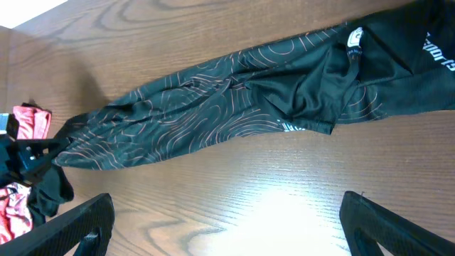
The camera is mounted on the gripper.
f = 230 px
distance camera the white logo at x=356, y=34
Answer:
~0.268 metres
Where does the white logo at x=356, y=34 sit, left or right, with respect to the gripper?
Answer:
right
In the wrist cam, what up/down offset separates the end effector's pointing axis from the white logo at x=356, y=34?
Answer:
up by 0.058 metres
